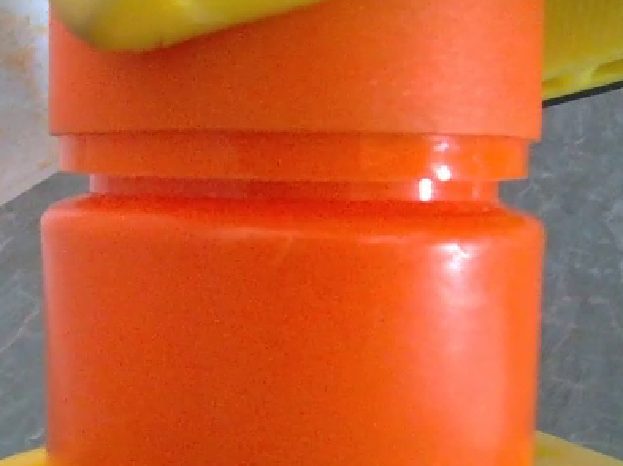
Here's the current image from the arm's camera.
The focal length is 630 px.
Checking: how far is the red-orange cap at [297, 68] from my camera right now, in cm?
~4.9 cm
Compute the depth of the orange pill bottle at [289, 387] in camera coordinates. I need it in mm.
~51 mm
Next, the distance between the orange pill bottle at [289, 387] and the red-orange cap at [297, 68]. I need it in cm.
~2.6 cm
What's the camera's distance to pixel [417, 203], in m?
~0.055 m
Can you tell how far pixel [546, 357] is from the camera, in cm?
~37.3 cm
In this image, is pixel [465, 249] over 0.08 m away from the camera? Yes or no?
No
